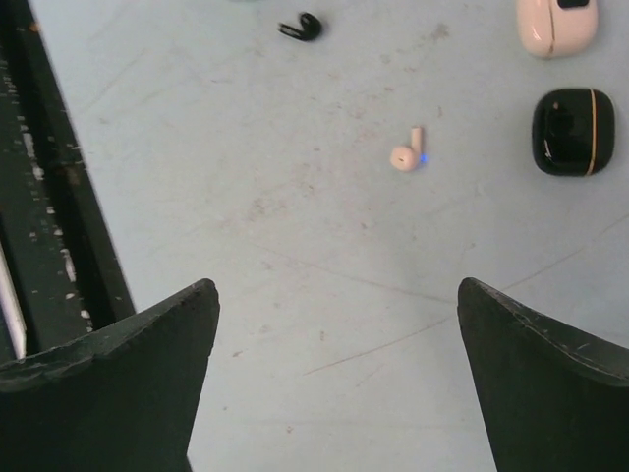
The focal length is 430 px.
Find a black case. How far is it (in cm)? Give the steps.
Position in the image: (573, 131)
Edges: (573, 88), (573, 176)
Size in the image = 176 - 88 = 88 px
Real size ≈ 5.2 cm
Distance from the camera = focal length × real size / size in the image = 430 × 5.2 / 88 = 25.4 cm
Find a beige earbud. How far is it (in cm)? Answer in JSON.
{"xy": [407, 154], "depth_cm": 26.2}
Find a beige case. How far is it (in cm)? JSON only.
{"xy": [556, 22], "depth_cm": 25.0}
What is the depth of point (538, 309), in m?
0.26
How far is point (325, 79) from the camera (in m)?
0.29
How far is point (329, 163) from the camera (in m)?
0.28
